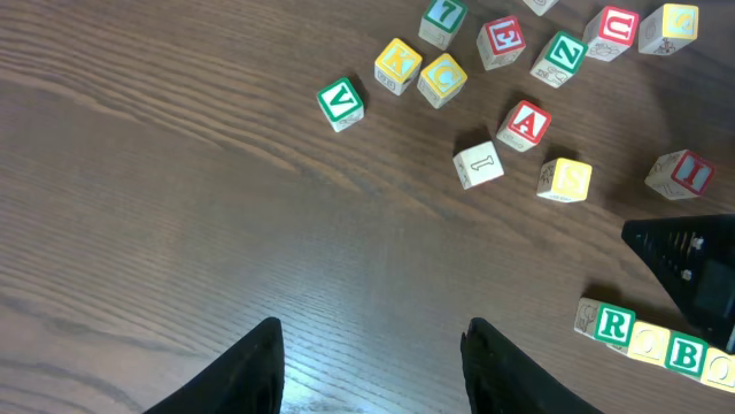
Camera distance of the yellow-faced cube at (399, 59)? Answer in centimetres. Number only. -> 31.5
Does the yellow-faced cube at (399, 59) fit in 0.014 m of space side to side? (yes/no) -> No.
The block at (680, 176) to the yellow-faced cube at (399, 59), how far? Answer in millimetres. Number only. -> 254
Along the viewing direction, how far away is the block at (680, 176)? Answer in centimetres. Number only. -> 30.6
